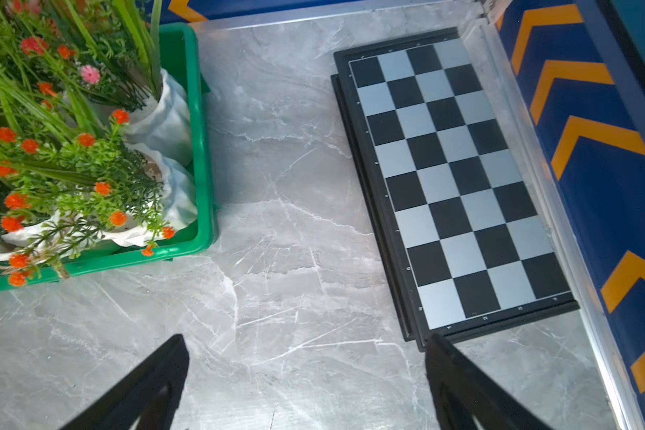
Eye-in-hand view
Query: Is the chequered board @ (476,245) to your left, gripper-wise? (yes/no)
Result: No.
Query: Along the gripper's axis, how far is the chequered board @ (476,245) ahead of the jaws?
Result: 13.9 centimeters.
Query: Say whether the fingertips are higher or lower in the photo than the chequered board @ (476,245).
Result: Lower.
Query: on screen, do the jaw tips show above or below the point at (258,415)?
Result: Above.
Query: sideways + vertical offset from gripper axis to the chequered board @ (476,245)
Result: 16.8 centimeters to the right; 4.8 centimeters down.
